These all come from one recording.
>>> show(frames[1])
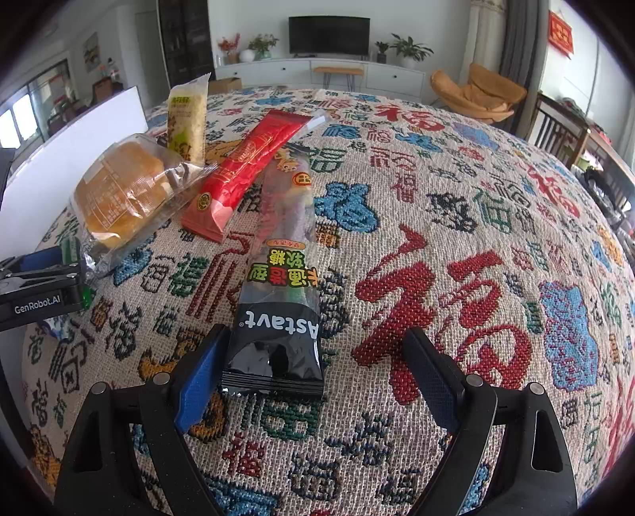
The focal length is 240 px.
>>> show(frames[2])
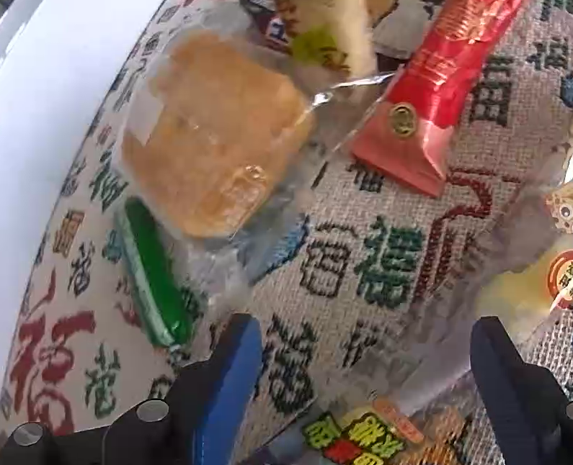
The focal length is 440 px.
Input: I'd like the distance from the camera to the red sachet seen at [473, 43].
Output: 13.8 centimetres
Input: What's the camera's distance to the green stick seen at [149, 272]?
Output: 20.5 centimetres
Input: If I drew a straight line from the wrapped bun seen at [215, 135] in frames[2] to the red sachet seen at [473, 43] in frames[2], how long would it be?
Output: 10.0 centimetres
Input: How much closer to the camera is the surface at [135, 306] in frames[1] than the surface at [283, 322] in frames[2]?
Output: 5.3 centimetres
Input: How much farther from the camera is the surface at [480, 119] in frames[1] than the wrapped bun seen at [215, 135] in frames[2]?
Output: 100.4 centimetres
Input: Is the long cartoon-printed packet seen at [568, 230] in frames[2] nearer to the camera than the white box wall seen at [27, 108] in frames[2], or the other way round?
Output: The long cartoon-printed packet
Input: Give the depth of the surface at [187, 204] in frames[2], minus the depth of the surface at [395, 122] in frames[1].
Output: -12.6 centimetres
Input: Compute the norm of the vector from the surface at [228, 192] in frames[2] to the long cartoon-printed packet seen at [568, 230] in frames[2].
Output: 11.2 centimetres
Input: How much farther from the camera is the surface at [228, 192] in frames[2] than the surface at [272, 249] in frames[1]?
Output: 2.8 centimetres
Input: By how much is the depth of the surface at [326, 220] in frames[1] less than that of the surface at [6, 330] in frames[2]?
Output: 14.1 centimetres
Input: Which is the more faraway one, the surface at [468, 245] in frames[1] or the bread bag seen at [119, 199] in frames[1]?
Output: The surface at [468, 245] in frames[1]
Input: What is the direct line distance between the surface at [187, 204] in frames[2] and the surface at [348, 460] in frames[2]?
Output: 10.7 centimetres
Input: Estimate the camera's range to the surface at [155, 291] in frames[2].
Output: 19.8 centimetres
